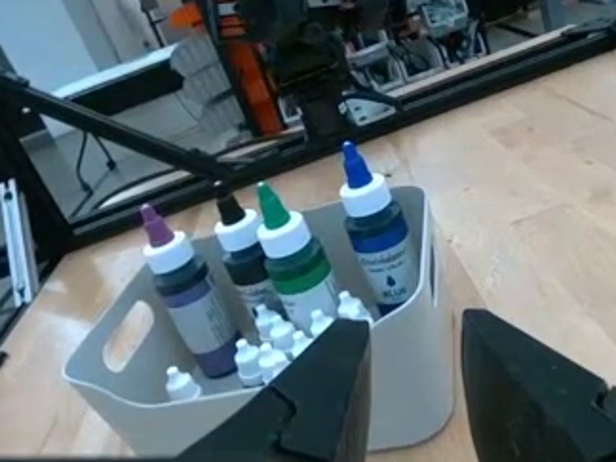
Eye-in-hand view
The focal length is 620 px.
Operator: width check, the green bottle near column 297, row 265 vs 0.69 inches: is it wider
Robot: Yes
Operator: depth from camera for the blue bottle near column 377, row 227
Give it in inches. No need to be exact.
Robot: Approximately 13 inches
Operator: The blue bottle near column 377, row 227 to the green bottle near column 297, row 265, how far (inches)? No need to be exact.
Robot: Approximately 2 inches
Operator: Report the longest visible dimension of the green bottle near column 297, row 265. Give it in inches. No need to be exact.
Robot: Approximately 3 inches
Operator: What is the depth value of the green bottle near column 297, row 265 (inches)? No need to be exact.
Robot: Approximately 13 inches
